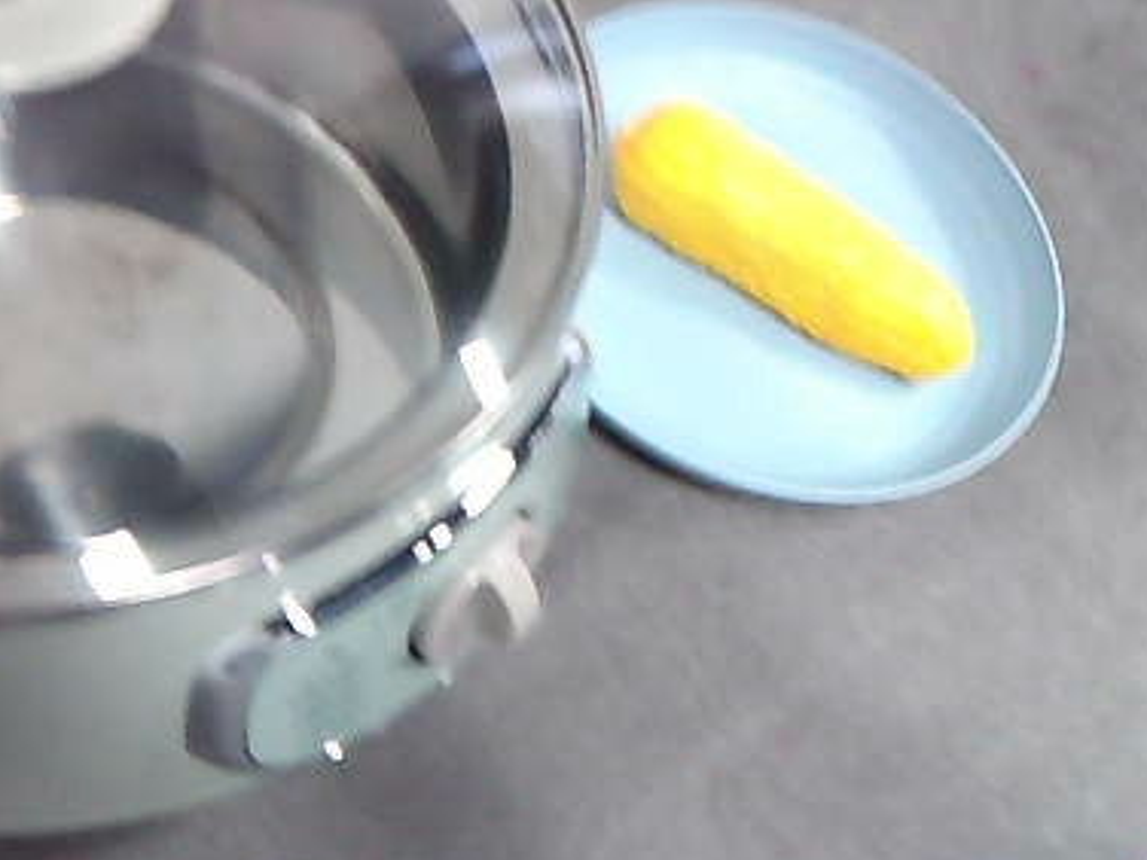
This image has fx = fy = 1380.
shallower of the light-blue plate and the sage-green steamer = sage-green steamer
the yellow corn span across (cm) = 4
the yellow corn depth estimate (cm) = 44
